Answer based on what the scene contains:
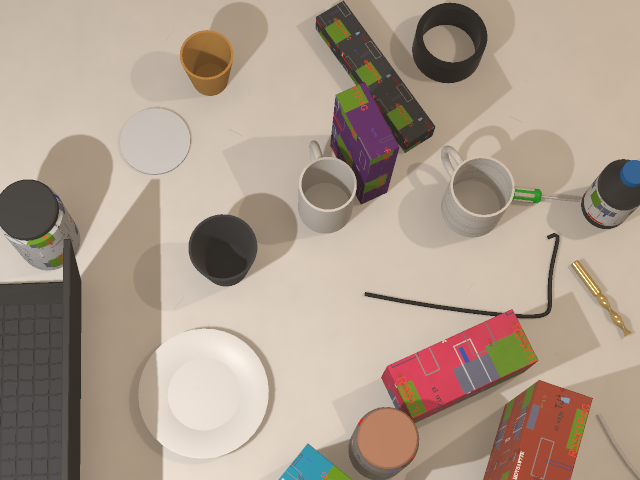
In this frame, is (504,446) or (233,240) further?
(233,240)

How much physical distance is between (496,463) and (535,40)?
0.579 metres

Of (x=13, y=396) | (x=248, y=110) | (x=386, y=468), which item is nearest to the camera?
(x=386, y=468)

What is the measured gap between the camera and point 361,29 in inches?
60.82

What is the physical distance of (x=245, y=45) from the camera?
5.165ft

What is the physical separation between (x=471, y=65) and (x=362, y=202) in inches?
9.02

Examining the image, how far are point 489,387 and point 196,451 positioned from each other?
0.364 meters

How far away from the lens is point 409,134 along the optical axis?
1508mm

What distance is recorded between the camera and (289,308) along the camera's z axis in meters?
1.481

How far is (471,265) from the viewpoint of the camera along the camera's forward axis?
150.2cm

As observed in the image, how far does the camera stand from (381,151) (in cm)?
135.5

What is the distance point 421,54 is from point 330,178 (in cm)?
20.3

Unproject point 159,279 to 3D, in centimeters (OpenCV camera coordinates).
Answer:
(-20.2, 5.0, 148.6)

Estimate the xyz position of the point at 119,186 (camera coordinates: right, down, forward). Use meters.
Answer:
(-0.258, -0.069, 1.517)

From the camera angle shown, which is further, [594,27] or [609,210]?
[594,27]

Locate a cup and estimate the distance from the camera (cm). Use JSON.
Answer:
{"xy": [207, 61], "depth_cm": 155.6}

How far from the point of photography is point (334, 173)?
1480 mm

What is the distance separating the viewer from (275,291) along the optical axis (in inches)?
58.51
